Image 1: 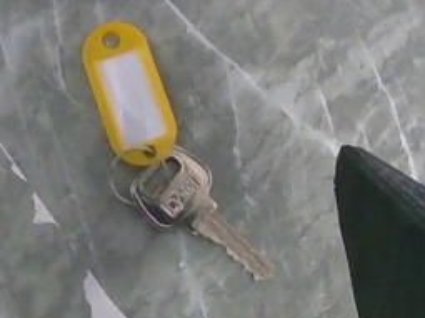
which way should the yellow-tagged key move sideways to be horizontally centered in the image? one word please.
right
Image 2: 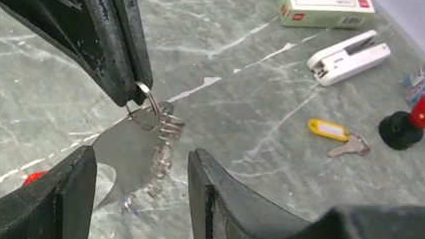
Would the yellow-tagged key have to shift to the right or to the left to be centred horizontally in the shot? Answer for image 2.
left
